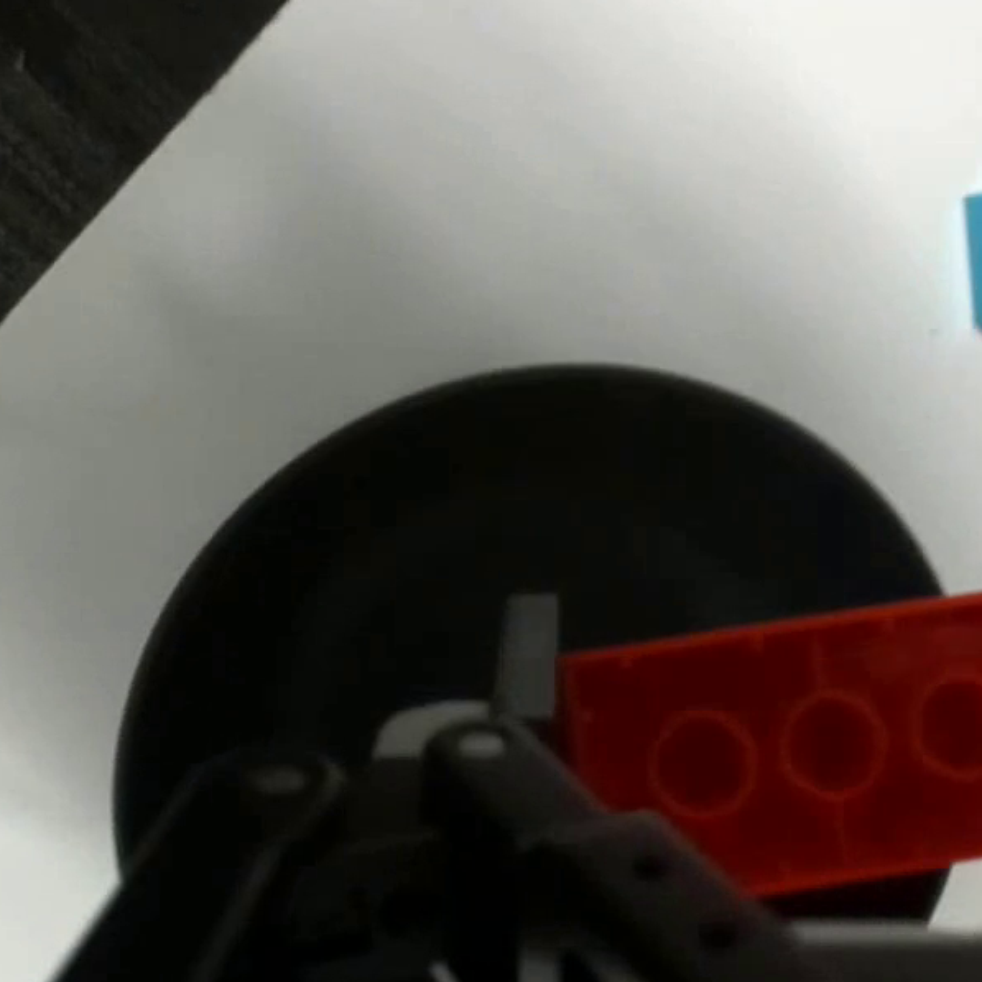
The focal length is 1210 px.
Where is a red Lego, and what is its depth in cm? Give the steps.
Pixel: (836, 749)
Edges: (812, 617), (854, 883)
Size in pixels = √((854 - 812)² + (883 - 617)²) = 269 px
Actual size ≈ 3.4 cm
Depth = focal length · actual size / size in pixels = 1210 · 3.4 / 269 = 15.3 cm
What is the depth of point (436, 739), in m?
0.12
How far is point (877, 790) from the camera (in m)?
0.15
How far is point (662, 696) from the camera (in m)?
0.15
